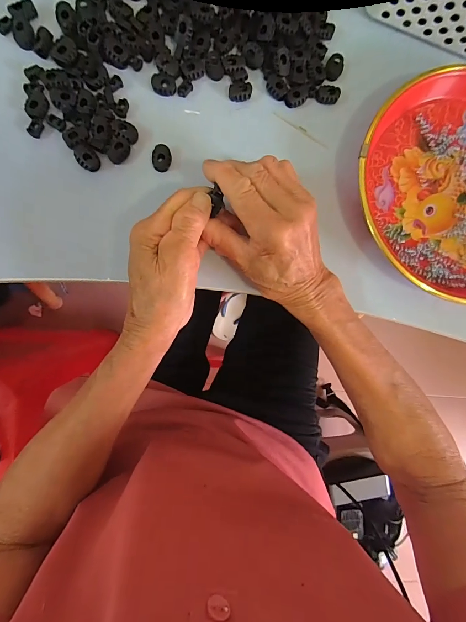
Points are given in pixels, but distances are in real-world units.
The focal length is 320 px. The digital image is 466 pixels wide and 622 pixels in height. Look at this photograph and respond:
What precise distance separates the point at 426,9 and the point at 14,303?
103.4 cm

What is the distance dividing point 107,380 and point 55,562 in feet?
0.378

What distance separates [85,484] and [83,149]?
280 millimetres

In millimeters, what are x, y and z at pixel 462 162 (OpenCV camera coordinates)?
(229, -148, 317)

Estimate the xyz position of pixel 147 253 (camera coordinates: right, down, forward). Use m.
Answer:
(-0.061, -0.041, 0.226)

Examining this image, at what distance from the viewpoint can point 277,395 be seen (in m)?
0.464

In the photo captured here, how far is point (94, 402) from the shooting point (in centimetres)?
24.7

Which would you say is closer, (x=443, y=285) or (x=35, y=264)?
(x=443, y=285)

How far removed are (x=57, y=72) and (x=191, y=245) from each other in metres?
0.201

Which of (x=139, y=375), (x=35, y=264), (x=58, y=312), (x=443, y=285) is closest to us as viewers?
(x=139, y=375)

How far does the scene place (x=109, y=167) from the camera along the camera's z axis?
0.286 m

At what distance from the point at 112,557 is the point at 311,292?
0.741 ft

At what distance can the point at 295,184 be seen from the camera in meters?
0.244

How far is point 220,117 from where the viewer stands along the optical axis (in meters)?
0.301

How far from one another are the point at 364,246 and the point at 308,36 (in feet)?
0.675

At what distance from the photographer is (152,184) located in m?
0.296

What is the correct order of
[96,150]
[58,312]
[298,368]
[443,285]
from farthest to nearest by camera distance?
[58,312] → [298,368] → [443,285] → [96,150]

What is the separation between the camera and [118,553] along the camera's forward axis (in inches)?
7.62

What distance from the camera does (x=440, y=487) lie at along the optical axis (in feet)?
0.873

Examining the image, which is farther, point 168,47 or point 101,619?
point 168,47

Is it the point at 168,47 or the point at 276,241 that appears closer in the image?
the point at 276,241

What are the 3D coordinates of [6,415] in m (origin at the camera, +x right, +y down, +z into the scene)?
(-0.363, 0.166, 0.510)

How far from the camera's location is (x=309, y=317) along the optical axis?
0.271m
